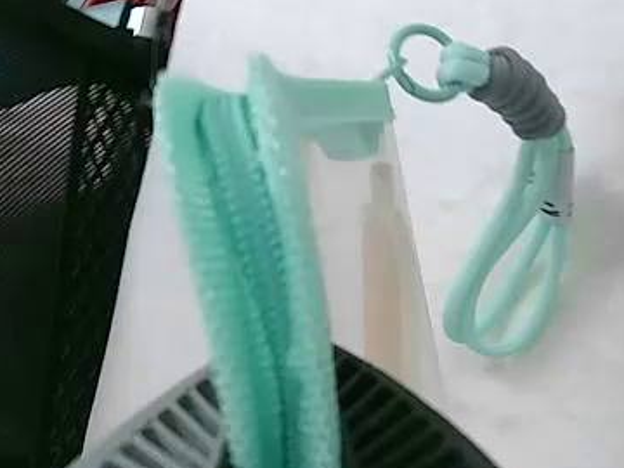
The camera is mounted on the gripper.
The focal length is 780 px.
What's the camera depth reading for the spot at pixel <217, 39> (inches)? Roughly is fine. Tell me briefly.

Close to 19 inches.

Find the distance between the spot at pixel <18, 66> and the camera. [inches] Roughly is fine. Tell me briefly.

Maybe 24 inches.

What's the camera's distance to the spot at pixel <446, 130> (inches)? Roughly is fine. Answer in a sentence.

It's about 13 inches away.

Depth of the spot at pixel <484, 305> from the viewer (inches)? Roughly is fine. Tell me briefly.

Roughly 12 inches from the viewpoint.

